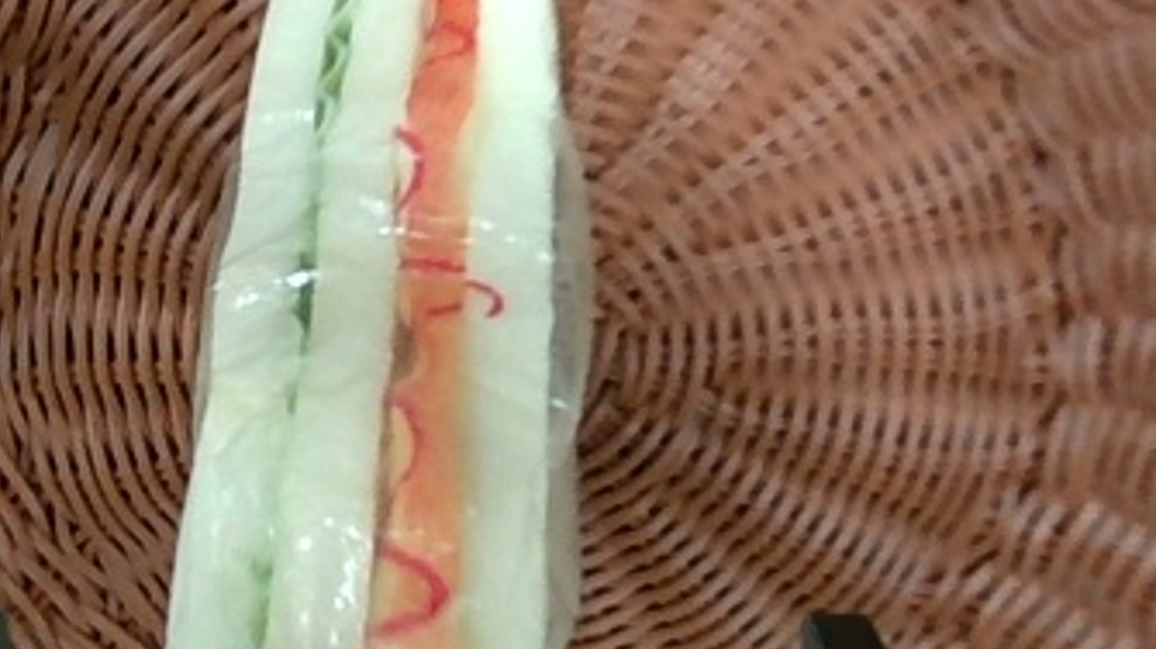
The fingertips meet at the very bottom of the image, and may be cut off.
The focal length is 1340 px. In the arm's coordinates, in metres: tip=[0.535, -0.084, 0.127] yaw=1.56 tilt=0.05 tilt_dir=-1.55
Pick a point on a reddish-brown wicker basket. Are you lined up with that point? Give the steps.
Reddish-brown wicker basket: at (957, 222)
Spot straight below the gripper: (419, 625)
Error right in the picture ≈ 0.095 m
Error up in the picture ≈ 0.030 m
Picture right, in the arm's axes = (cos(yaw), sin(yaw)) = (cos(1.56), sin(1.56)) = (0.011, 1.000)
Picture up, in the arm's axes = (-sin(yaw), cos(yaw)) = (-1.000, 0.011)
Move = error right × picture right + error up × picture up = 0.095 × (0.011, 1.000) + 0.030 × (-1.000, 0.011) = (-0.029, 0.095) m
Target = tip + move = (0.535, -0.084) + (-0.029, 0.095) = (0.506, 0.011) m
Distance to move = √((-0.029)² + 0.095²) = 0.099 m
Lined up (within 0.02 m)? 0.099 ≥ 0.02, so no
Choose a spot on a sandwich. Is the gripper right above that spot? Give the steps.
Sandwich: at (381, 364)
Spot straight below the gripper: (419, 625)
Error right in the picture ≈ -0.006 m
Error up in the picture ≈ 0.027 m
Picture right, in the arm's axes = (cos(yaw), sin(yaw)) = (cos(1.56), sin(1.56)) = (0.011, 1.000)
Picture up, in the arm's axes = (-sin(yaw), cos(yaw)) = (-1.000, 0.011)
Move = error right × picture right + error up × picture up = -0.006 × (0.011, 1.000) + 0.027 × (-1.000, 0.011) = (-0.027, -0.006) m
Target = tip + move = (0.535, -0.084) + (-0.027, -0.006) = (0.508, -0.090) m
Distance to move = √((-0.027)² + (-0.006)²) = 0.028 m
Lined up (within 0.02 m)? 0.028 ≥ 0.02, so no
